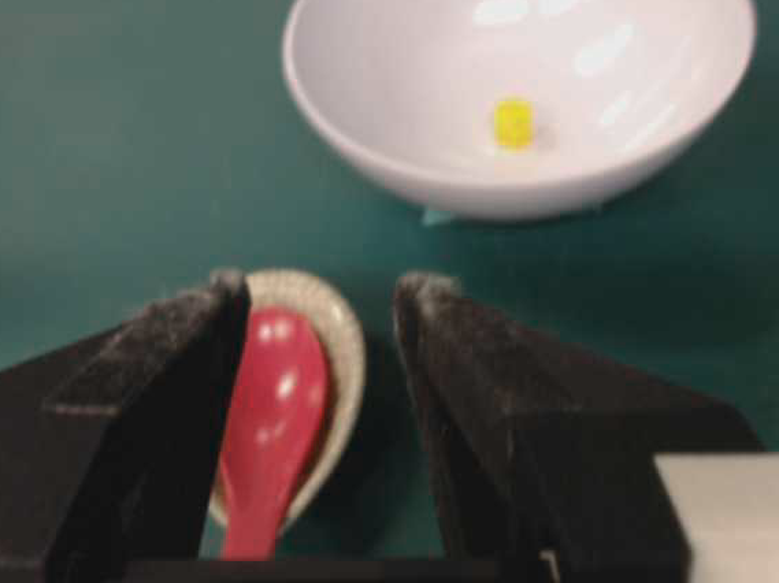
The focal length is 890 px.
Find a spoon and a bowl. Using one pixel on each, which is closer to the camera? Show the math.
Spoon: at (281, 387), depth: about 28.3 cm
Bowl: at (619, 29), depth: about 34.6 cm
Comparison: 28.3 < 34.6
Closer to the camera: spoon
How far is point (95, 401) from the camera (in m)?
0.093
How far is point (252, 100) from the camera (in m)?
0.402
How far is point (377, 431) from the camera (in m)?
0.289
